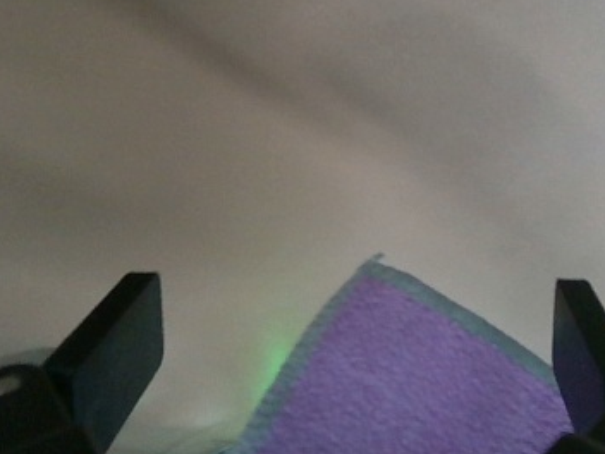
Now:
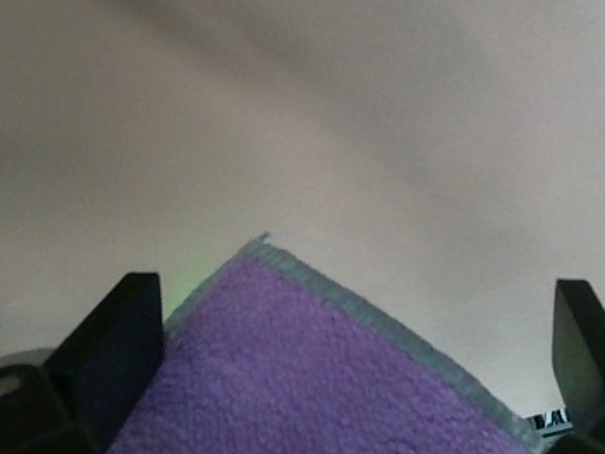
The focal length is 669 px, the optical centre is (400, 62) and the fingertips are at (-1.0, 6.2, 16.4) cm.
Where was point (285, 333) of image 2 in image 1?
[418, 349]
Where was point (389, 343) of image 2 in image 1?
[507, 357]
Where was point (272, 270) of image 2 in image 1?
[401, 292]
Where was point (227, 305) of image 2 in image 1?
[362, 323]
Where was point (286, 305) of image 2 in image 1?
[417, 324]
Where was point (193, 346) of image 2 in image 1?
[334, 359]
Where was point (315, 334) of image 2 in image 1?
[444, 350]
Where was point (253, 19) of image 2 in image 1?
[341, 76]
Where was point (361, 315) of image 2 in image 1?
[483, 334]
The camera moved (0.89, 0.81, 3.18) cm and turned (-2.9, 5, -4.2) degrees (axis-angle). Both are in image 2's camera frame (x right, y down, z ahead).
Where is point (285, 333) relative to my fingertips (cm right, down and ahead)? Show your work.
Match in image 1: (418, 349)
Lens distortion: small
Without the rotation = (418, 349) rotated by (2.9, -5, 4.2) degrees = (340, 309)
Disparity in x = 340 - 285 = 55 px
Pixels from centre = 340 - 400 = -60 px
Depth = (focal length · move right - pixels from centre · move ahead) / disparity = (669 · 0.89 - (-60) · 3.18) / 55 = (595.41 - (-190.8)) / 55 = 786.21 / 55 = 14.3 cm
Right of the camera = (x - centre x) · depth / focal length = (285 - 400) · 14.3 / 669 = -2.5 cm
Down from the camera = (y - centre y) · depth / focal length = (333 - 62) · 14.3 / 669 = 5.8 cm
Offset = (right, down, depth) - fingertips = (-2.5, 5.8, 14.3) - (-1.0, 6.2, 16.4) = (-1.5, -0.4, -2.1) cm
Between the fingers? yes
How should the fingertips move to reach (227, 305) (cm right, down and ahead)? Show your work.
Match in image 1: (362, 323)
Lens distortion: small
Without the rotation = (362, 323) rotated by (2.9, -5, 4.2) degrees = (287, 282)
Disparity in x = 287 - 227 = 60 px
Pixels from centre = 287 - 400 = -113 px
Depth = (focal length · move right - pixels from centre · move ahead) / disparity = (669 · 0.89 - (-113) · 3.18) / 60 = (595.41 - (-359.34)) / 60 = 954.75 / 60 = 15.9 cm
Right of the camera = (x - centre x) · depth / focal length = (227 - 400) · 15.9 / 669 = -4.1 cm
Down from the camera = (y - centre y) · depth / focal length = (305 - 62) · 15.9 / 669 = 5.8 cm
Offset = (right, down, depth) - fingertips = (-4.1, 5.8, 15.9) - (-1.0, 6.2, 16.4) = (-3.1, -0.4, -0.5) cm
Between the fingers? maybe
